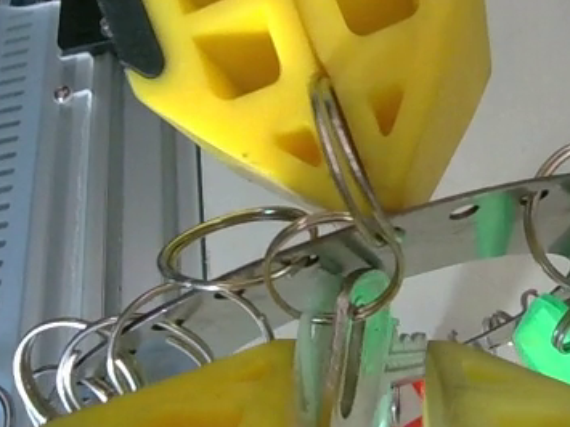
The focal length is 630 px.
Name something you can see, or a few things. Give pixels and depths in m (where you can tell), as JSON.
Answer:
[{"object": "green-tagged key", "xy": [347, 395], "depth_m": 0.095}, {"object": "small ring", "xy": [342, 167]}, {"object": "keys", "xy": [565, 339]}]

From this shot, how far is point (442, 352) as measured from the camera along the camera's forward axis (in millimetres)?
86

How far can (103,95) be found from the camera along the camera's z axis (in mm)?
377

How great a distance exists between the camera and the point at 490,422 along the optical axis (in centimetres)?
6.9

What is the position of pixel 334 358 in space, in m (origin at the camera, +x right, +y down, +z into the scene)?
(0.007, 0.021, 0.092)

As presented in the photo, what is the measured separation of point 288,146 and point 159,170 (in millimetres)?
273

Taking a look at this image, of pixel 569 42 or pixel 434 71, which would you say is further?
pixel 569 42

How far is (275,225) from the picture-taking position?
321mm

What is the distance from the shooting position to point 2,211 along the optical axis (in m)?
0.356

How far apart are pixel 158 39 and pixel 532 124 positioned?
0.895 feet

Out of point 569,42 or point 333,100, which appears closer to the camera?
point 333,100

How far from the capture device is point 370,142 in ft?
0.264

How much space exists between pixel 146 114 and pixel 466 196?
0.303 metres

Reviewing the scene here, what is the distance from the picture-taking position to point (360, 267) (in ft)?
0.303

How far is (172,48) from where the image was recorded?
0.085m

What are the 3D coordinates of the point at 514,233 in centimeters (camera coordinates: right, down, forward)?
(3.6, 0.3, 9.7)

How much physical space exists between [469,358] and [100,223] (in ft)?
0.932

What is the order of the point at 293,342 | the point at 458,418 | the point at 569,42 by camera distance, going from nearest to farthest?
1. the point at 458,418
2. the point at 293,342
3. the point at 569,42
